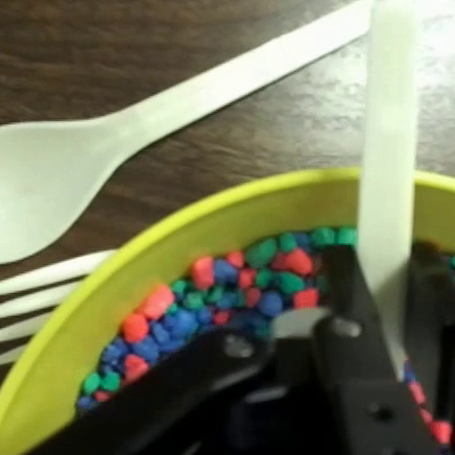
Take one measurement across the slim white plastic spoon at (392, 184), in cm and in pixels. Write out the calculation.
True size ≈ 1.1 cm
Edges: (359, 183), (413, 185)
Size in pixels = sqrt((413 - 359)^2 + (185 - 183)^2) = 54 px
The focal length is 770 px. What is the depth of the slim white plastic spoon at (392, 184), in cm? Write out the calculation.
Distance from the camera = focal length * true size / size in pixels = 770 * 1.1 / 54 = 15.7 cm
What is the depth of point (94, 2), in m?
0.228
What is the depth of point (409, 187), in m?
0.159
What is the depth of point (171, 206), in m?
0.229
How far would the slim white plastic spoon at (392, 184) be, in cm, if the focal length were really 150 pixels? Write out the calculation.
Distance from the camera = focal length * true size / size in pixels = 150 * 1.1 / 54 = 3.1 cm
